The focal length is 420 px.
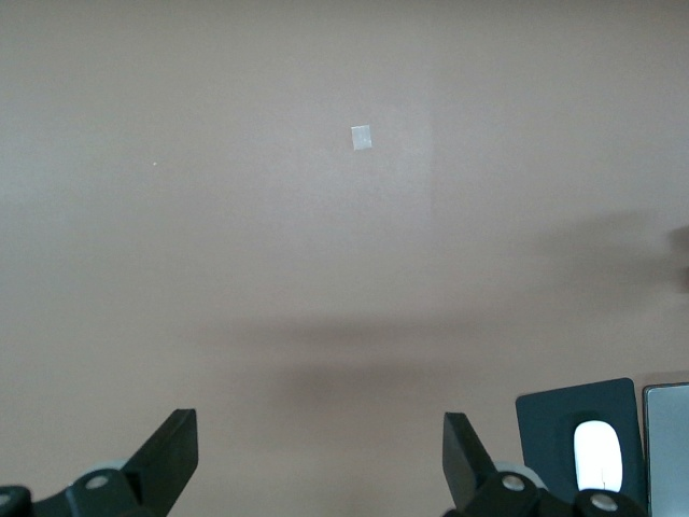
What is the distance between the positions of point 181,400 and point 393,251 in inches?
14.35

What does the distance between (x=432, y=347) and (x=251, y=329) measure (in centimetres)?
25.0

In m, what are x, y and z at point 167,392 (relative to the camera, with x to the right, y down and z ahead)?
(-0.256, 0.183, 0.588)

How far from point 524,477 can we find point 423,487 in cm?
55.3

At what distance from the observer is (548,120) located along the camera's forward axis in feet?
1.77

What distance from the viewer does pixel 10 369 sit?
592 millimetres

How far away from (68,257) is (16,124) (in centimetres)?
19.1

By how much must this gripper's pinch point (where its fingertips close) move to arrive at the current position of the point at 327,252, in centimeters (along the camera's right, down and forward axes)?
(-1.7, -7.7, 39.9)

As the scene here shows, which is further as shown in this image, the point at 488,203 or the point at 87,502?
the point at 488,203

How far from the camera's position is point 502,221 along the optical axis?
0.55m

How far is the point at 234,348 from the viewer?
57.9cm

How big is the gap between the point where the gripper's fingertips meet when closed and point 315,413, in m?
0.45

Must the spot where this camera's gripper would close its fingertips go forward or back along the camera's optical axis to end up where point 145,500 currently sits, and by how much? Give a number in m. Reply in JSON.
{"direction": "back", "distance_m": 0.050}

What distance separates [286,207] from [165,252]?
18.0cm

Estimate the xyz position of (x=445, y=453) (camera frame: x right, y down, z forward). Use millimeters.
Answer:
(34, 66, 143)

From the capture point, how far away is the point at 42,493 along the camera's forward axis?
1.989ft

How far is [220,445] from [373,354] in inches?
10.06

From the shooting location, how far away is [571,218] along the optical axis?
0.55m

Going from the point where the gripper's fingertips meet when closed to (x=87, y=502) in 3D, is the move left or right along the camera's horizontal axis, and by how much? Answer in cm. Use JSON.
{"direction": "left", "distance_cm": 5.1}

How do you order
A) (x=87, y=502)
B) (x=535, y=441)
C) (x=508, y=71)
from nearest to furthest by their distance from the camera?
(x=87, y=502) → (x=508, y=71) → (x=535, y=441)

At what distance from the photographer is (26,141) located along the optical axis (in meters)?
0.56

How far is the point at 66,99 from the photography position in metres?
0.56

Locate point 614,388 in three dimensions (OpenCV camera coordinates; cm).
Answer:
(36.4, 17.1, 56.5)

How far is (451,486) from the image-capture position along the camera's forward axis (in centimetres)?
13.6

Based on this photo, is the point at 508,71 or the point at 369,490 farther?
the point at 369,490

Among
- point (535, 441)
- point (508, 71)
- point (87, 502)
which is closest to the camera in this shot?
point (87, 502)
